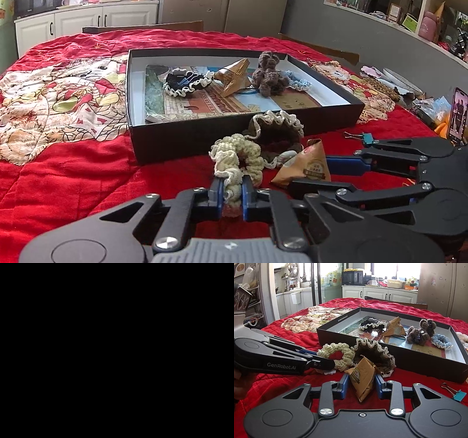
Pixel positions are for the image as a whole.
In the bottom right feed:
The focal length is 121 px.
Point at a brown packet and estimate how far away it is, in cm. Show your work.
Position in the image: (363, 378)
Endpoints: (352, 367), (372, 388)
Apparent span = √((372 − 352)² + (388 − 367)²) = 29 px
True span ≈ 3.3 cm
Depth = focal length × true span ÷ apparent span = 121 × 3.3 ÷ 29 = 13.8 cm
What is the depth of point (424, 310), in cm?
55.1
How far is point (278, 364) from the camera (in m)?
0.095
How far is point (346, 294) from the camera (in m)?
2.080
